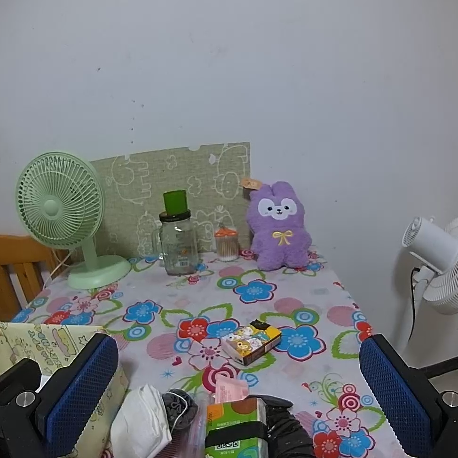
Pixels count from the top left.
If the left and right halves of the photo were swapped, would the part of the folded white cloth at x=140, y=425 end up in the left half? -> No
An arm moving in from the image's left side grabs the first object it reaches horizontally. Which is it, the white floor fan at x=453, y=261 or the purple plush rabbit at x=279, y=228? -> The purple plush rabbit
Suppose I mirror this picture across its vertical axis. Would the yellow cartoon-print storage box at x=20, y=345 then appear on the left or right? -> Right
Looking through the back of a transparency of this image, is the green tissue pack at x=237, y=435 on the right or left of the white floor fan at x=453, y=261? -> Right
If the image were rotated 180 degrees, which side would the yellow cartoon-print storage box at x=20, y=345 be on, left or right? -> Right
